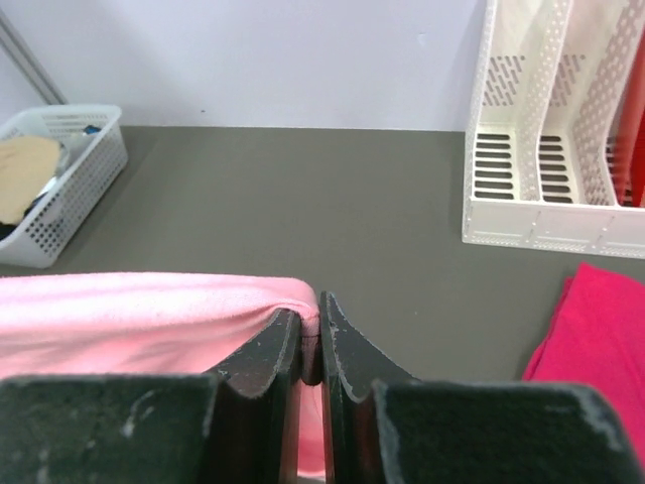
(1) What is the depth value of the spot at pixel (x=226, y=212)? Roughly is fine.
Solution: roughly 0.67 m
(2) Estimate depth: the spot at pixel (x=632, y=252). Roughly is fine.
Solution: roughly 0.50 m
(3) Depth check: which is nearer the camera, the spot at pixel (x=534, y=155) or the spot at pixel (x=255, y=241)?
Solution: the spot at pixel (x=534, y=155)
(4) From the camera's point of view, which is nearer: the spot at pixel (x=642, y=379) or the spot at pixel (x=402, y=34)?
Solution: the spot at pixel (x=642, y=379)
